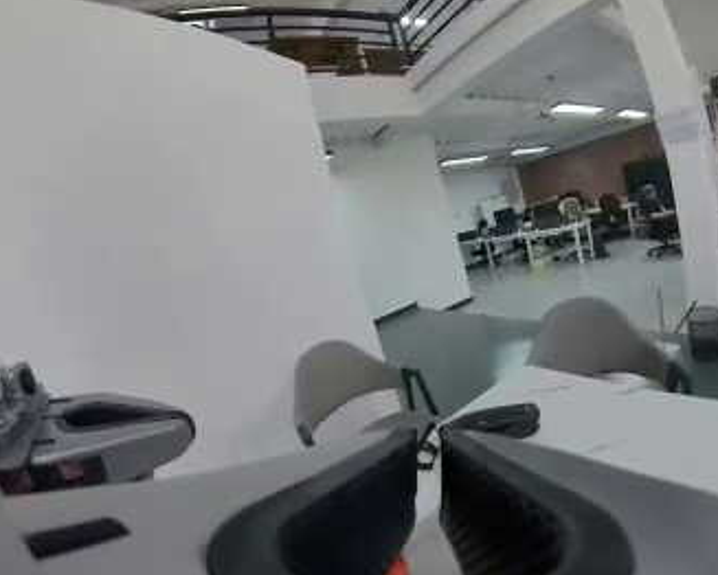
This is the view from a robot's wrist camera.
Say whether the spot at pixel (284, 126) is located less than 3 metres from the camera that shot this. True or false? True.
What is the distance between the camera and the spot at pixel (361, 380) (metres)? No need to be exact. 1.42 metres.
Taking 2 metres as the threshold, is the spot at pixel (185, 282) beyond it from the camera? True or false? False.
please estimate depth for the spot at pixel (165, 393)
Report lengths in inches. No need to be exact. 46 inches.
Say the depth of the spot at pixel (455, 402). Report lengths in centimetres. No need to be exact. 222 centimetres.
